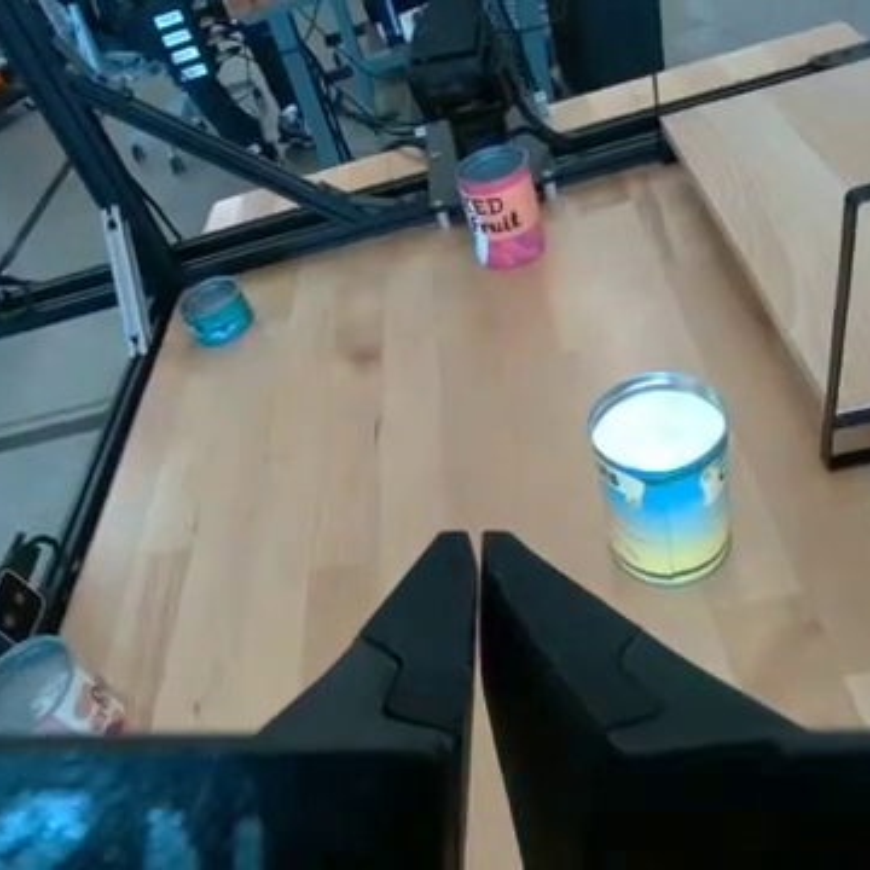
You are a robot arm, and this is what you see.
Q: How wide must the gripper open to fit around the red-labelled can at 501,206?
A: ~5.9 centimeters
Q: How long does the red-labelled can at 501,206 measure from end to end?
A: ~10.3 centimeters
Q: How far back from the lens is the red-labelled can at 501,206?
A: ~65.7 centimeters
